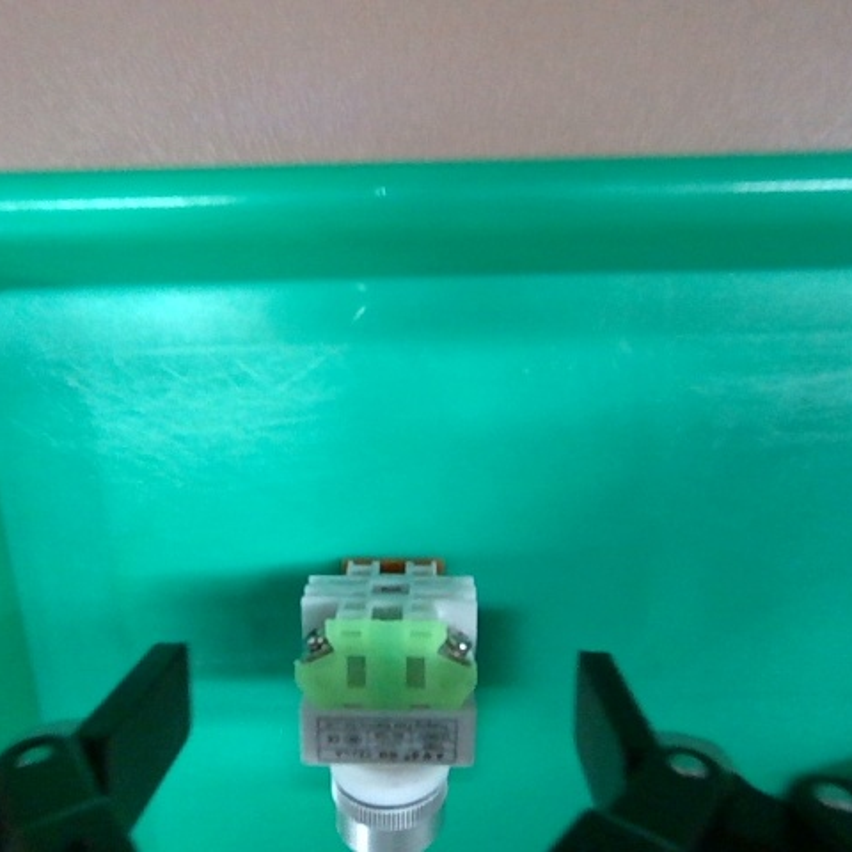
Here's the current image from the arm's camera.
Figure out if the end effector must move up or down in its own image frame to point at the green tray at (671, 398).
Up
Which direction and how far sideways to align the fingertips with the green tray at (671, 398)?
Right by 2.6 inches
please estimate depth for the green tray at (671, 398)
6.2 inches
